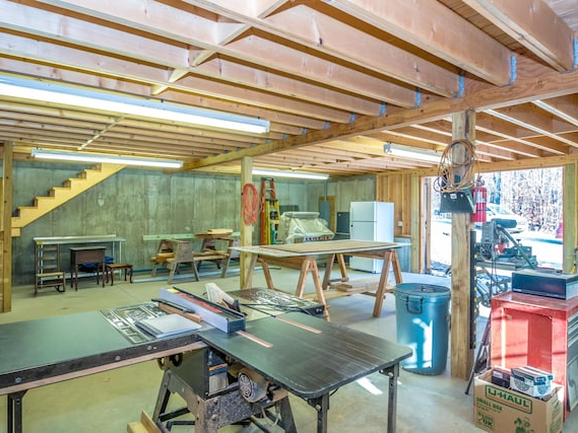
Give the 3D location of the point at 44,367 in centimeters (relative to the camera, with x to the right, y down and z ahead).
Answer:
(-97, 60, 144)

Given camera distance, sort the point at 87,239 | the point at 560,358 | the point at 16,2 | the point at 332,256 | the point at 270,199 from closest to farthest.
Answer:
1. the point at 16,2
2. the point at 560,358
3. the point at 332,256
4. the point at 87,239
5. the point at 270,199

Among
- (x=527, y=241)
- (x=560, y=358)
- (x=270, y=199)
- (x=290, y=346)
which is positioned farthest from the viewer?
(x=527, y=241)

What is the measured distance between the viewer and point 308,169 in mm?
9622

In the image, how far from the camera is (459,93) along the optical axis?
3.31m

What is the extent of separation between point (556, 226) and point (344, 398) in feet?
47.4

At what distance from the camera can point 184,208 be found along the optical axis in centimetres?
926

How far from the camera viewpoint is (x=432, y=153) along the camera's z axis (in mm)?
6082

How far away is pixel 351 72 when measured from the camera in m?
3.11

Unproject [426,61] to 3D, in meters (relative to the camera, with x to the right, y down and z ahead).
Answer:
(1.10, -1.25, 2.99)

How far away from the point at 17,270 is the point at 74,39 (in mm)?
6797

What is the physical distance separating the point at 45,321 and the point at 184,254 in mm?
5431

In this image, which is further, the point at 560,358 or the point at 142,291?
the point at 142,291

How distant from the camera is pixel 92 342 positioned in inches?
66.7

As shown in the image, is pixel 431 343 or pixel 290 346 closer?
pixel 290 346

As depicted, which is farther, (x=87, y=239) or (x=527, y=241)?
(x=527, y=241)

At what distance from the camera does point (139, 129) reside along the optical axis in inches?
192

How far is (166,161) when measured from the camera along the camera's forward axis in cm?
693

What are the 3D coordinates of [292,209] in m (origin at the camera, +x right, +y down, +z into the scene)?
(0.09, -0.22, 11.33)

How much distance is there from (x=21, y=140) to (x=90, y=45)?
4220mm

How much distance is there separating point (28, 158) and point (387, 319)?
7.08 meters

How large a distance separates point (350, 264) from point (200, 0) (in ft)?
27.2

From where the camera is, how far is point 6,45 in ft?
7.93
